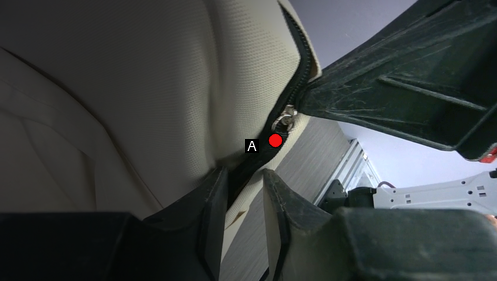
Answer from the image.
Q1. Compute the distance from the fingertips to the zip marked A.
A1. 3.1cm

